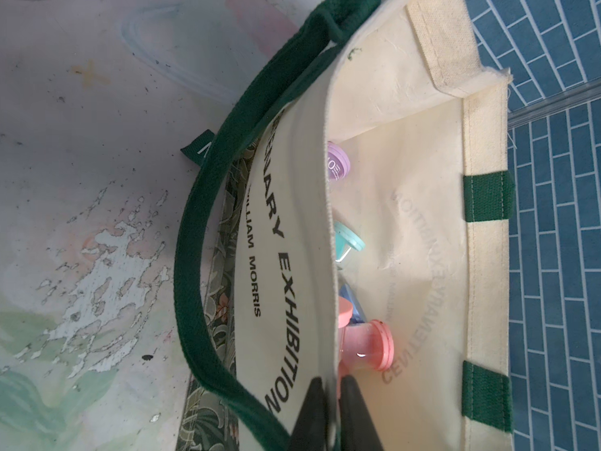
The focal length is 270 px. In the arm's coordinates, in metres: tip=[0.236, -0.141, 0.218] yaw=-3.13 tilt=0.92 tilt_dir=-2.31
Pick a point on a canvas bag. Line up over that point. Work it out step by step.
Canvas bag: at (394, 91)
Going straight down, the gripper lands at: (187, 302)
Offset right in the image ≈ 0.090 m
Offset up in the image ≈ 0.154 m
Image right, in the arm's axes = (cos(yaw), sin(yaw)) = (cos(-3.13), sin(-3.13)) = (-1.000, -0.012)
Image up, in the arm's axes = (-sin(yaw), cos(yaw)) = (0.012, -1.000)
Move = offset right · image right + offset up · image up = 0.090 · (-1.000, -0.012) + 0.154 · (0.012, -1.000) = (-0.088, -0.155) m
Goal = tip + move = (0.236, -0.141) + (-0.088, -0.155) = (0.148, -0.296) m
Distance to move = √((-0.088)² + (-0.155)²) = 0.178 m
Already lined up (within 0.02 m)? 0.178 ≥ 0.02, so no
